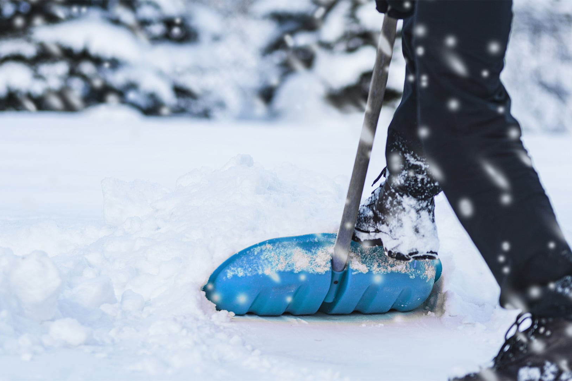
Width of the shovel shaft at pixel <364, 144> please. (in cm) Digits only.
3
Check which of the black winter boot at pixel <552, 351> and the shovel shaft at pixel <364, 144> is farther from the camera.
shovel shaft
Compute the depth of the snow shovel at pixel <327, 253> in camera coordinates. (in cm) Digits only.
217
